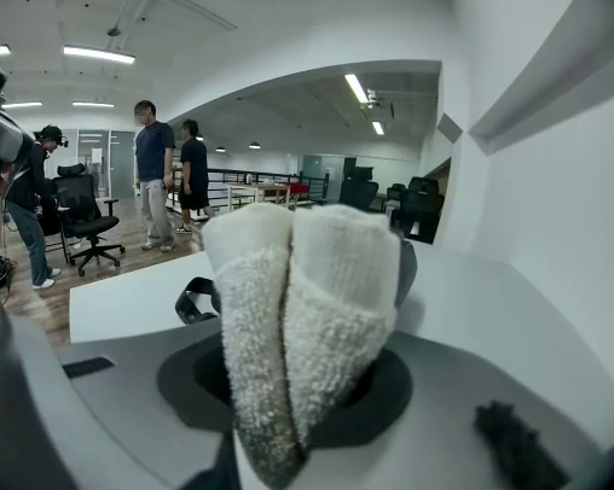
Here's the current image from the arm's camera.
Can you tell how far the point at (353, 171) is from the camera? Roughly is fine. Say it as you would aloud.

one hundred ninety-nine centimetres

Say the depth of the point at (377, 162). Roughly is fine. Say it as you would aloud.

five hundred twenty-four centimetres

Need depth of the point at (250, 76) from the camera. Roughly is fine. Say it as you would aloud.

one hundred sixty-nine centimetres

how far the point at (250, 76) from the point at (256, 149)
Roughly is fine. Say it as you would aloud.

three hundred thirty-seven centimetres

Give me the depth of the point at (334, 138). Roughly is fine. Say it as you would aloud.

five hundred thirty-eight centimetres

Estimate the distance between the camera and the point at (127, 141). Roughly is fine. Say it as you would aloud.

three hundred sixty-six centimetres

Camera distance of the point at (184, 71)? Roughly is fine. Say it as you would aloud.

two hundred twenty-eight centimetres

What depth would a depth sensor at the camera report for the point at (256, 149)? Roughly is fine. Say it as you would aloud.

four hundred eighty-eight centimetres

